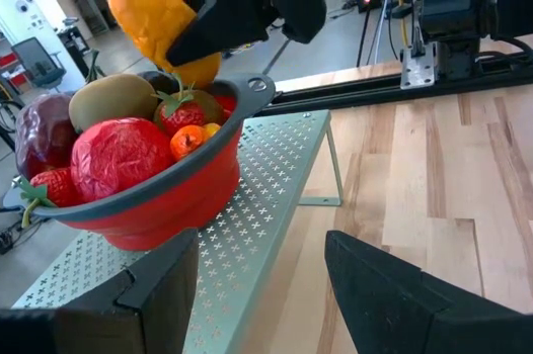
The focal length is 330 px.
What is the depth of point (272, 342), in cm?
31.9
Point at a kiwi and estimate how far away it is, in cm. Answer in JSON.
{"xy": [116, 97], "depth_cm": 24.7}
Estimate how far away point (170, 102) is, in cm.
23.7
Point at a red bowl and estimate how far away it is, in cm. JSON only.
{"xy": [172, 203], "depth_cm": 22.8}
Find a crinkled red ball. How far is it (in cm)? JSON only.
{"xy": [121, 150], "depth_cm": 21.4}
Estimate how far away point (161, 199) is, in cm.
21.6
